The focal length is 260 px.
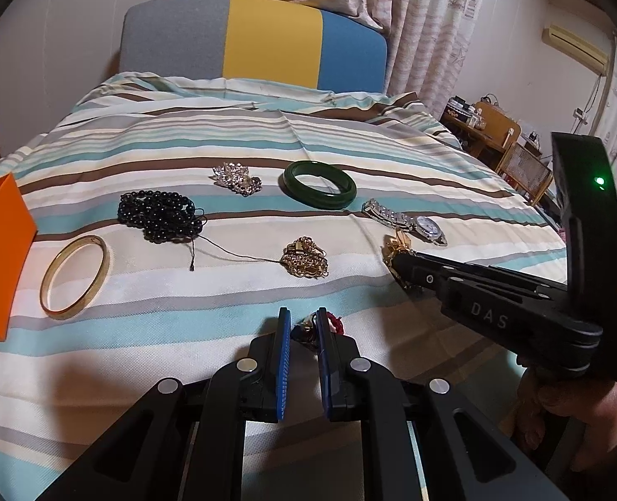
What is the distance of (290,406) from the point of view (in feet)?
0.32

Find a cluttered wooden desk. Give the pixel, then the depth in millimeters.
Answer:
(490, 129), 1457 millimeters

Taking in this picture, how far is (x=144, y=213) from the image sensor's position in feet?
0.48

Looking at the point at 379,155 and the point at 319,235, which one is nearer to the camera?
the point at 319,235

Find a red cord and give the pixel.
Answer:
(336, 323)

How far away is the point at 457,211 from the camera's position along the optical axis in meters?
0.29

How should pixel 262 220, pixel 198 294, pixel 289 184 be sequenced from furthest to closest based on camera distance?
pixel 289 184 > pixel 262 220 > pixel 198 294

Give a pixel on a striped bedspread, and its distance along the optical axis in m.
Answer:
[344,112], 0.466 m

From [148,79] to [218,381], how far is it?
88.8cm

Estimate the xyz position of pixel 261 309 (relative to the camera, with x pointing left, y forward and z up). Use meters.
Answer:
(0.024, 0.131, -0.031)

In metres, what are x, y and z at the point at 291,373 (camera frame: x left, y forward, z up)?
(0.008, 0.109, -0.057)

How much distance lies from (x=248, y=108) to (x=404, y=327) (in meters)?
0.40

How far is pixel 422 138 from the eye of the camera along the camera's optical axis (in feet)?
1.46

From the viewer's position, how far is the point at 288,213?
0.20 meters

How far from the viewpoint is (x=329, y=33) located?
75.0 centimetres

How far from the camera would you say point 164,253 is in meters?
0.14

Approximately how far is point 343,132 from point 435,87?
1.30 meters

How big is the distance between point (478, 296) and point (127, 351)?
159mm

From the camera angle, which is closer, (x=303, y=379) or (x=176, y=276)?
(x=303, y=379)

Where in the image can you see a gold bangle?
(74,277)

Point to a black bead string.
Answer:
[159,216]

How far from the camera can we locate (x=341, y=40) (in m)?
0.79
